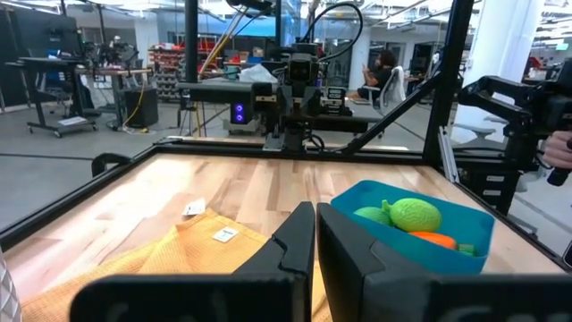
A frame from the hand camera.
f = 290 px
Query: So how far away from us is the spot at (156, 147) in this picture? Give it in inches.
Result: 29.7
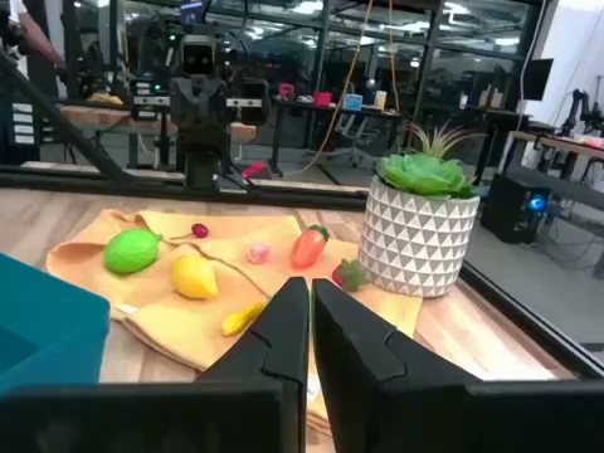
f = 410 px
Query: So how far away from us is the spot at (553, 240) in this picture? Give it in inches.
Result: 146.8
